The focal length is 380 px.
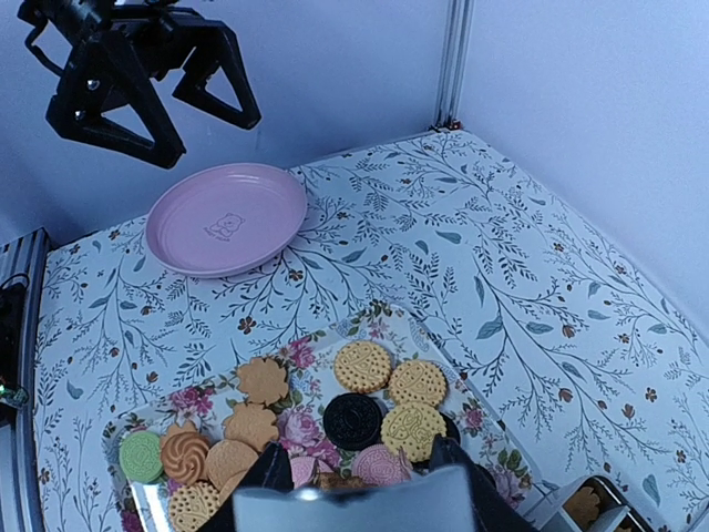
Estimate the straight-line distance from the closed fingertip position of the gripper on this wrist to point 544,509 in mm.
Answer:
198

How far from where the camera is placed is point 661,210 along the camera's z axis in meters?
0.366

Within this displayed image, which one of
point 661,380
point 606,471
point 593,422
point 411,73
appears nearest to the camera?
point 606,471

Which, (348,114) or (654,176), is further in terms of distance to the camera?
(348,114)

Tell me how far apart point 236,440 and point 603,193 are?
0.528 meters

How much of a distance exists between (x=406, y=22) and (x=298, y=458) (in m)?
0.601

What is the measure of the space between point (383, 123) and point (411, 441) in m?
0.541

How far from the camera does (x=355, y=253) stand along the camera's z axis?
412 mm

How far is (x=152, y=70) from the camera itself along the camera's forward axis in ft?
0.701

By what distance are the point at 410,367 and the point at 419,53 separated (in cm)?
51.7

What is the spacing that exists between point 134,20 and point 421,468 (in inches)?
13.83

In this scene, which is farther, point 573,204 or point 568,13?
point 573,204

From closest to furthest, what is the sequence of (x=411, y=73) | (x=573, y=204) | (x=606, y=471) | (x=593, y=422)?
(x=606, y=471)
(x=593, y=422)
(x=573, y=204)
(x=411, y=73)

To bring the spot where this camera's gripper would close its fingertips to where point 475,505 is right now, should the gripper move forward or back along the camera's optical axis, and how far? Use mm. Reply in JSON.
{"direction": "back", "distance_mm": 32}

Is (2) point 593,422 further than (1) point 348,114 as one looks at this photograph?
No

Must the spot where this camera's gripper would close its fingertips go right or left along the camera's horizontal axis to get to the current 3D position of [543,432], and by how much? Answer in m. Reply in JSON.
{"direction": "right", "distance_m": 0.158}

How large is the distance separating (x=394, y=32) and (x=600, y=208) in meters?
0.411

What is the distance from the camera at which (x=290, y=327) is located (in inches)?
13.61

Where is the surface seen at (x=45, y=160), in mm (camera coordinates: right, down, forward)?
(-430, -144, 388)

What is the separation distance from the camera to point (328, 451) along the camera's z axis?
0.262m

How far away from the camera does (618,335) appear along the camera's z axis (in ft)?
1.104

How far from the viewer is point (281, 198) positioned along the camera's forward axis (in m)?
0.456

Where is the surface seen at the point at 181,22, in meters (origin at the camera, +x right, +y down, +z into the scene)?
(-0.111, -0.153, 0.188)

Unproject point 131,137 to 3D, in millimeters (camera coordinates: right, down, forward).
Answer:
(-119, -67, 169)

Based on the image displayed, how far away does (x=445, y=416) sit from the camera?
273 millimetres

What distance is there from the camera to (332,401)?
11.05 inches

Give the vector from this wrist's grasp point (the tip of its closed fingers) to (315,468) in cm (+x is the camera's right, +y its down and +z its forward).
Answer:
(-3.1, 9.6, 15.4)
